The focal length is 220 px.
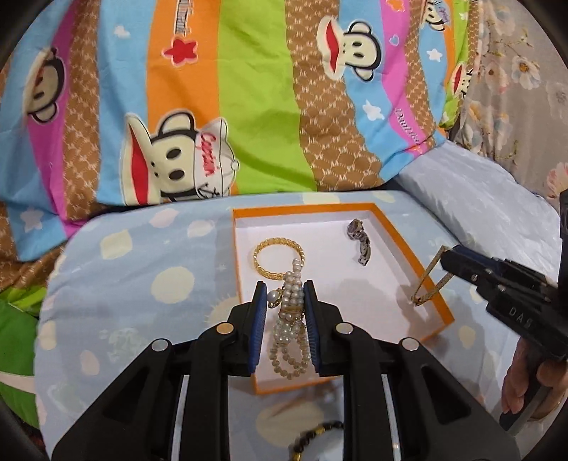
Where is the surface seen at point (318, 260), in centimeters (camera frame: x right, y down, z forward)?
(4.2, 3.6, 25.5)

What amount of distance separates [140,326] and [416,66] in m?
0.925

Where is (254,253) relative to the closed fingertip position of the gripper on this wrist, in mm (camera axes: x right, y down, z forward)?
(-33, -8, 117)

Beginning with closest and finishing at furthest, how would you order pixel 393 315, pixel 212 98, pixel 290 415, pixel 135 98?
pixel 290 415 < pixel 393 315 < pixel 135 98 < pixel 212 98

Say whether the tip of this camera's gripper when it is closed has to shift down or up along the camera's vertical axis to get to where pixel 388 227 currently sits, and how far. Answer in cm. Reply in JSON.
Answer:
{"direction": "up", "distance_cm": 3.9}

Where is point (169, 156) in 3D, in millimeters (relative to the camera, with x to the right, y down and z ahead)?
(-183, -118, 303)

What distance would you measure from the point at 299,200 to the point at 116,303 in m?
0.288

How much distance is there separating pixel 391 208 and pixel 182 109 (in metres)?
0.405

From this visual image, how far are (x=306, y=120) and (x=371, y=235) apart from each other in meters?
0.250

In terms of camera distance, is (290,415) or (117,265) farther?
(117,265)

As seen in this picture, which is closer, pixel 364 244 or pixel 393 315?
pixel 393 315

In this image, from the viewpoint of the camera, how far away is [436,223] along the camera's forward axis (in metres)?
0.341

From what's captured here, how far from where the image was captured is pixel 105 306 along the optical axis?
16.8cm

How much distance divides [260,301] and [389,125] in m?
0.547

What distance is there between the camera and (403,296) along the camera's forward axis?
0.224 m

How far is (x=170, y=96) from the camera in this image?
0.283 meters

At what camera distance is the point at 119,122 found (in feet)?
0.858

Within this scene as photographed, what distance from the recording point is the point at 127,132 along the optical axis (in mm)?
272

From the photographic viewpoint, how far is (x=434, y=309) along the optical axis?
19.4cm

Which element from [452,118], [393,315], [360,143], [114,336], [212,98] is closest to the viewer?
[114,336]

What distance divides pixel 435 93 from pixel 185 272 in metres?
0.868

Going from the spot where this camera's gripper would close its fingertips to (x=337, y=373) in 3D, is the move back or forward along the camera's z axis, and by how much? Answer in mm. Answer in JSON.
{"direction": "back", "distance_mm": 68}

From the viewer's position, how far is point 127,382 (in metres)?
0.040

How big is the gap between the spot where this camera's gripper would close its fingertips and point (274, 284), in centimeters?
9.6

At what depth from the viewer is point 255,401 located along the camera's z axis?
0.135 meters

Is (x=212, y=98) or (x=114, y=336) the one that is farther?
(x=212, y=98)

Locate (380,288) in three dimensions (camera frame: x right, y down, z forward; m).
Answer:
(0.114, 0.068, 0.232)
